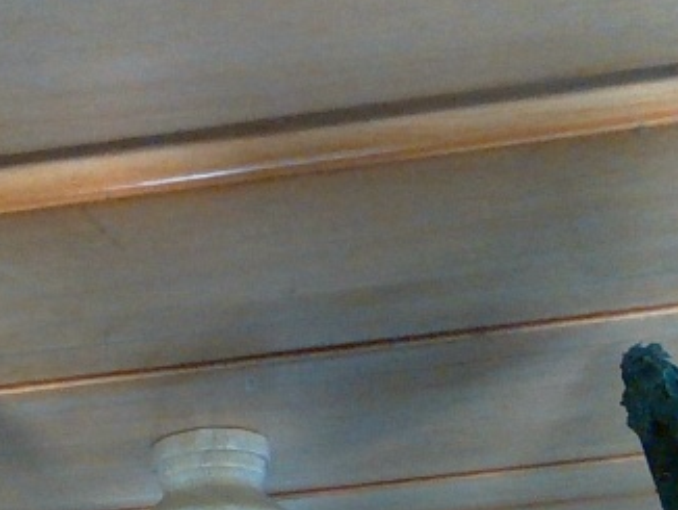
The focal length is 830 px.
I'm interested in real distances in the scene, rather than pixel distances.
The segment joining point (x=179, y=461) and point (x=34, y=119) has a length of 7 cm.
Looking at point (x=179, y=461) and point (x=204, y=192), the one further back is point (x=179, y=461).
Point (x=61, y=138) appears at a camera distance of 6 cm.
